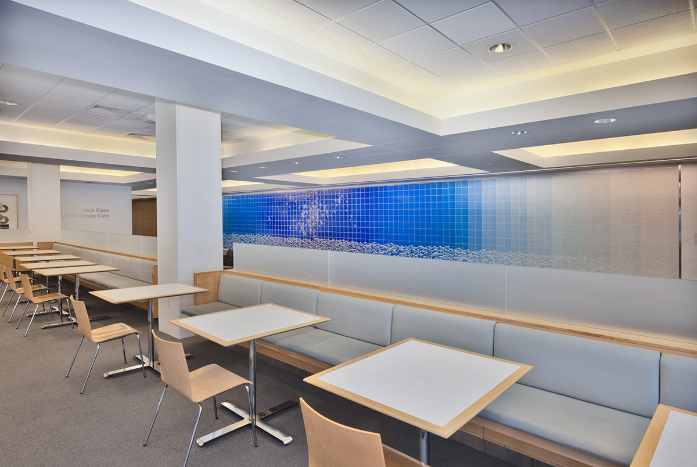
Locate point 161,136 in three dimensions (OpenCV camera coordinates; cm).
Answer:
(-230, -119, 471)

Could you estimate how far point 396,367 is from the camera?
1.96m

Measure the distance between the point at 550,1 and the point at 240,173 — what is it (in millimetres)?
6253

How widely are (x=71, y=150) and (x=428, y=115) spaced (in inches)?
251

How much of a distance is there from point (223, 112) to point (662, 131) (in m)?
5.14

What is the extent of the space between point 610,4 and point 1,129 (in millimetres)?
8271

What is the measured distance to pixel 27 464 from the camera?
2164 millimetres

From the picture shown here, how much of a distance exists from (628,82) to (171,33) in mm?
3541

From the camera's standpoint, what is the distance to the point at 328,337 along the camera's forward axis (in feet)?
10.8

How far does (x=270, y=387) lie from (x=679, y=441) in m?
2.62

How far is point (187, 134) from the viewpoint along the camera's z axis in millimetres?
4457

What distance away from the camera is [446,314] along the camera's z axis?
2771 mm

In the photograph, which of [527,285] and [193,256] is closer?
[527,285]

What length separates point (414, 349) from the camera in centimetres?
228

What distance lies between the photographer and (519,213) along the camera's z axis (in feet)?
21.6

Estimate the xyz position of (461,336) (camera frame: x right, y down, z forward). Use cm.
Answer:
(78, 71, 263)

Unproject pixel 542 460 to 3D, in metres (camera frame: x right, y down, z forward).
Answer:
(1.00, 1.17, 1.98)

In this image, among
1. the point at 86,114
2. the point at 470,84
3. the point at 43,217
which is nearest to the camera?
the point at 470,84

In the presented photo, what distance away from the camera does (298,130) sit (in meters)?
6.11

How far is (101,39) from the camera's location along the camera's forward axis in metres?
2.09

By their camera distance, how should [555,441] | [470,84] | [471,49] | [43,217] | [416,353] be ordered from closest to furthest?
[555,441], [416,353], [471,49], [470,84], [43,217]

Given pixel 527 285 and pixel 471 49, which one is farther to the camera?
pixel 471 49

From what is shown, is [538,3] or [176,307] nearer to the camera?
[538,3]
